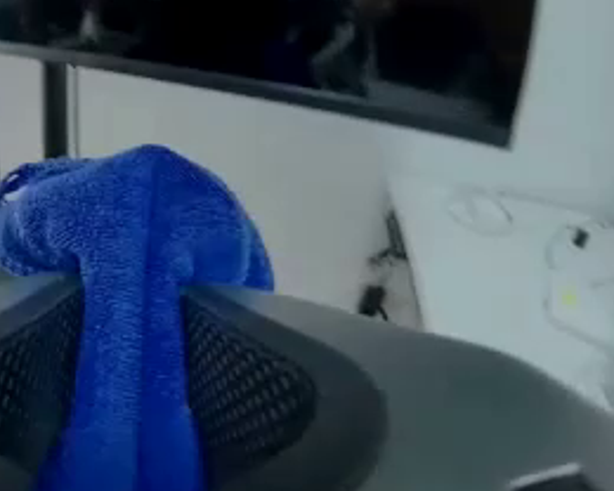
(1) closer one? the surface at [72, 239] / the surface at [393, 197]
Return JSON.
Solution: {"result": "surface at [72, 239]"}
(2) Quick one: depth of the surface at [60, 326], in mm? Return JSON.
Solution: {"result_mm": 81}
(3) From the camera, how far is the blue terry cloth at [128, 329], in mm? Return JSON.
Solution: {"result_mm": 95}
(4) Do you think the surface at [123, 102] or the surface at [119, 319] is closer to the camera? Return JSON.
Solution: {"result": "surface at [119, 319]"}
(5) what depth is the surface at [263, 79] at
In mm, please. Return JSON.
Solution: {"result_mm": 246}
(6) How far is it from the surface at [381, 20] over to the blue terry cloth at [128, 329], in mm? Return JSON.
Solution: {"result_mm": 234}
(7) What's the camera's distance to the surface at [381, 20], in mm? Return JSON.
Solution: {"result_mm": 220}
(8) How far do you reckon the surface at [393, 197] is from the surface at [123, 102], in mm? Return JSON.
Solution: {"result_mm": 661}
